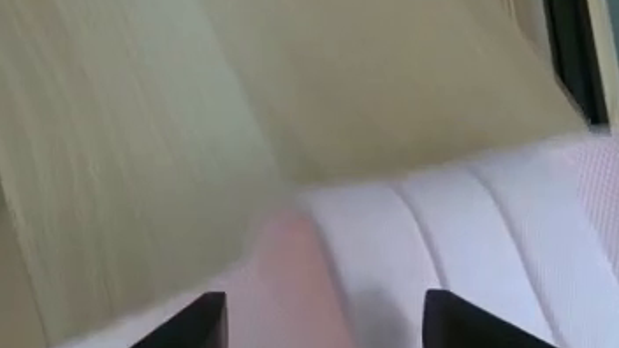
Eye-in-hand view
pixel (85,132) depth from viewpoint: 20.0 cm
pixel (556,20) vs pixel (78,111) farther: Pixel (556,20)
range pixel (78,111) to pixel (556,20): 34.3 cm
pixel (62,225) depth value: 18.5 cm
